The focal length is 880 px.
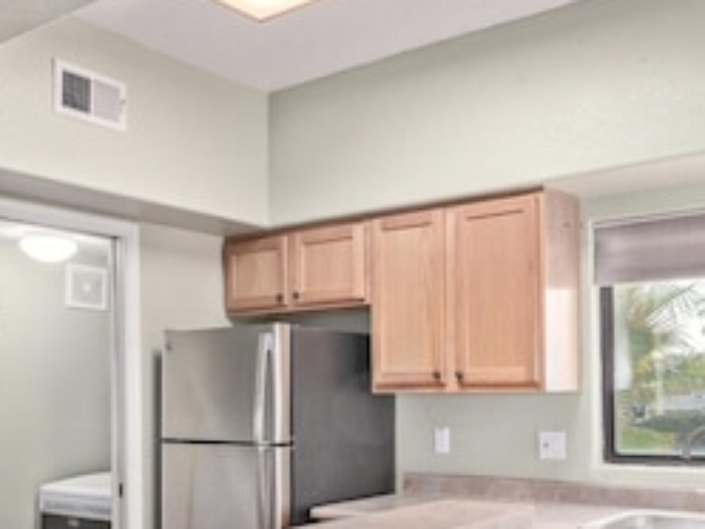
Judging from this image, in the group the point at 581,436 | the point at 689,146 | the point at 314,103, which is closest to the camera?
the point at 689,146

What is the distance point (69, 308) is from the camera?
423 centimetres

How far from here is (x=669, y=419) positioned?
128 inches

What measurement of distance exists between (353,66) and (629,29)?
1.22 meters

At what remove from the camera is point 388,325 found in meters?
3.63

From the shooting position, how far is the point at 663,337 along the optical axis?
334 cm

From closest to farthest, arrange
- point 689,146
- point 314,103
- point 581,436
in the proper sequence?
point 689,146, point 581,436, point 314,103

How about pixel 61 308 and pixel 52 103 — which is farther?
pixel 61 308

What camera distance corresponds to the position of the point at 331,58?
3790mm

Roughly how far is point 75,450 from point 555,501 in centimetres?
234

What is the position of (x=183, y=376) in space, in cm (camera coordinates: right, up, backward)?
(-70, -48, -377)

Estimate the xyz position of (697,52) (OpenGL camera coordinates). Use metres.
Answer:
(1.13, 0.68, -2.90)

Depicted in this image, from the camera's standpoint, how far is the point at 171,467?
3776 millimetres

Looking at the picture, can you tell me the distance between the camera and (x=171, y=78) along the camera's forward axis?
3797 millimetres

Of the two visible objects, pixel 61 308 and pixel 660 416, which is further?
pixel 61 308

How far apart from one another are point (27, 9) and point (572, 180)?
6.28ft

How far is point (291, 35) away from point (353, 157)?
1.78ft

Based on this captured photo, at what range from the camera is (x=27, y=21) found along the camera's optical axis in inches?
83.9

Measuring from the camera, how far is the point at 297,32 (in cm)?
352

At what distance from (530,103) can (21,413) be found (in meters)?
2.63

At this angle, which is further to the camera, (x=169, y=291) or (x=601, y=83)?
(x=169, y=291)

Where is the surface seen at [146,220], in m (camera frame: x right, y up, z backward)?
(-0.87, 0.17, -3.98)

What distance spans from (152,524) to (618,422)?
2061 mm
